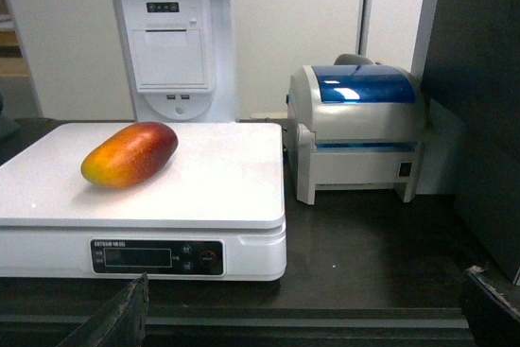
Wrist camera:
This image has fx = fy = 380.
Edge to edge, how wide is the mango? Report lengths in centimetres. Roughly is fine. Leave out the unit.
6
